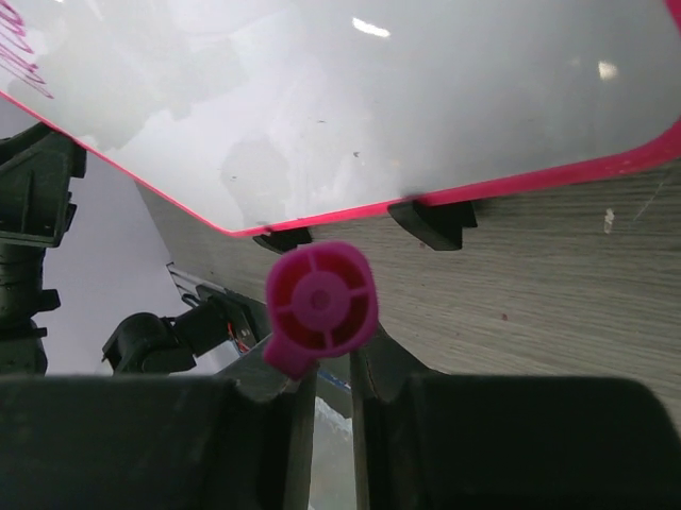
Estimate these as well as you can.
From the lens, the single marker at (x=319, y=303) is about 69 mm away.
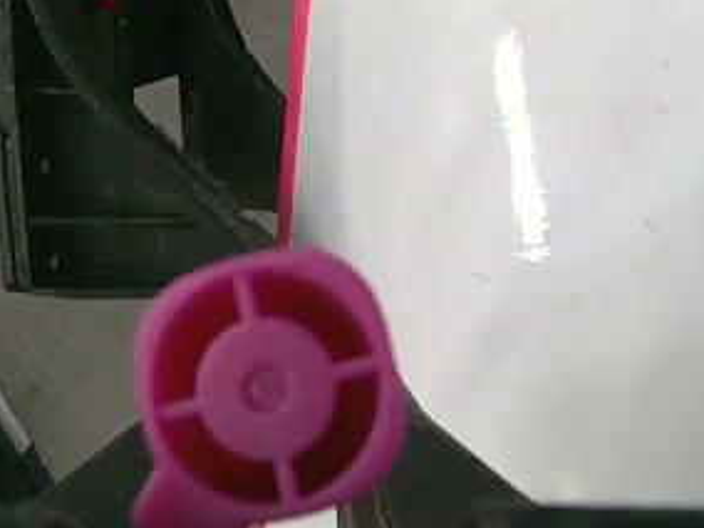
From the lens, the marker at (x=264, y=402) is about 64 mm away.
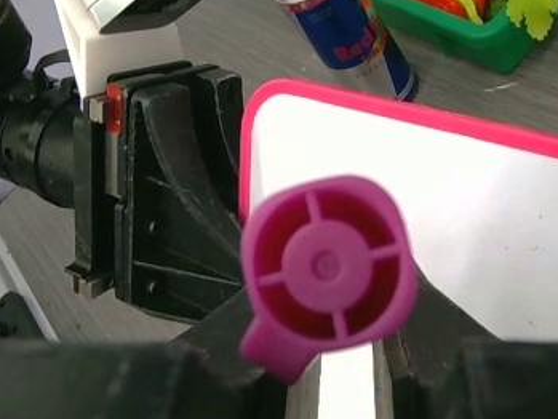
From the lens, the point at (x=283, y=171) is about 251 mm away.
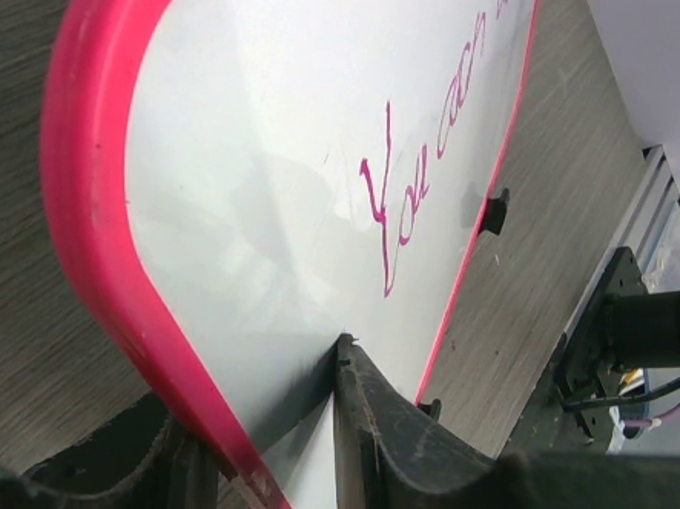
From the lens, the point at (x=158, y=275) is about 74 mm away.
